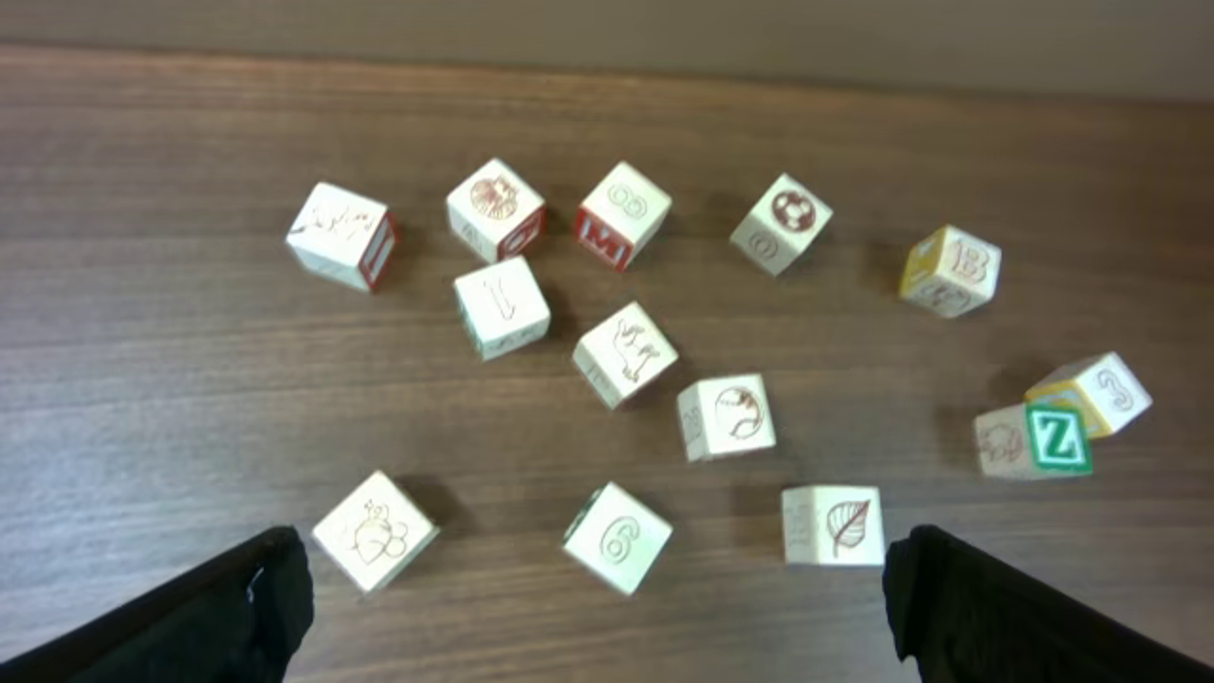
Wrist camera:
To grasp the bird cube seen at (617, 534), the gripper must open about 3 cm.
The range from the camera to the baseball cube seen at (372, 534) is 22 cm.
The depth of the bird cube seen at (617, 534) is 23 cm.
